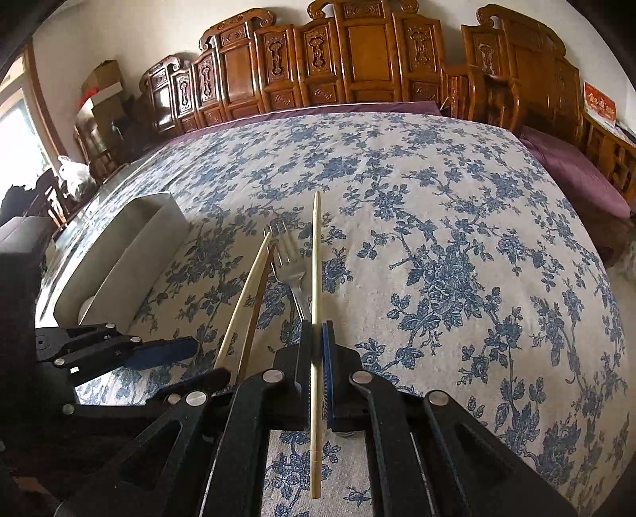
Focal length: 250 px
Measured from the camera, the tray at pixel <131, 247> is 192 mm away.
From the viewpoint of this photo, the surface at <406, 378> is 133 mm away.
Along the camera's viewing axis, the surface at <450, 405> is 60 mm out.
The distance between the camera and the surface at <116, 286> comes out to 177 mm.
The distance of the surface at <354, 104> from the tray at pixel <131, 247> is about 1069 mm.
